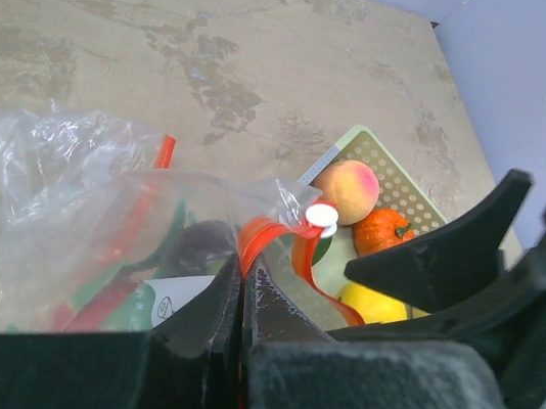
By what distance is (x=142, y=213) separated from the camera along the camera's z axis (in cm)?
37.9

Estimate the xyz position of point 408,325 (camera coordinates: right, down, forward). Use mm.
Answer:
(57, 51, 168)

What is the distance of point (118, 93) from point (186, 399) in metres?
0.44

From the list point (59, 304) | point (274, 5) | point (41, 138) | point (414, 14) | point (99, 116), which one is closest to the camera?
point (59, 304)

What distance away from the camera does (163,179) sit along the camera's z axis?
39.7 cm

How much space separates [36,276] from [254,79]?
14.01 inches

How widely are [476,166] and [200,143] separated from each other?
1.773 feet

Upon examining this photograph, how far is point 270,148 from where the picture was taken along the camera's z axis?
1.664ft

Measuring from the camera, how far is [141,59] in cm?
45.8

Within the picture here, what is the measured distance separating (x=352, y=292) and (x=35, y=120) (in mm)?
358

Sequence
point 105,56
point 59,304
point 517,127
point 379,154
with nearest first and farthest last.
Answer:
point 59,304 < point 105,56 < point 379,154 < point 517,127

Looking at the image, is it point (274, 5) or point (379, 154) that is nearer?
point (379, 154)

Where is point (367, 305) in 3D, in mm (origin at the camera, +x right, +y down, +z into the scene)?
(97, 103, 411)

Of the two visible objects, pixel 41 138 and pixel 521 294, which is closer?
pixel 521 294

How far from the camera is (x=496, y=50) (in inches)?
30.84

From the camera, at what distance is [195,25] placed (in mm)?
517

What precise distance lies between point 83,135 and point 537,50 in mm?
782

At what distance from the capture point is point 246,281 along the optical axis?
113mm

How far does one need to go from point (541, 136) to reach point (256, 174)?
56.9 cm

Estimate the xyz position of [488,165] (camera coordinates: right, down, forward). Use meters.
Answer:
(0.430, -0.079, 0.791)

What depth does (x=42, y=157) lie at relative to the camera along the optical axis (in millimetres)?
355

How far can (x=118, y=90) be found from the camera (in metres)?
0.43

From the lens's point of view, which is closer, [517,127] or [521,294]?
[521,294]
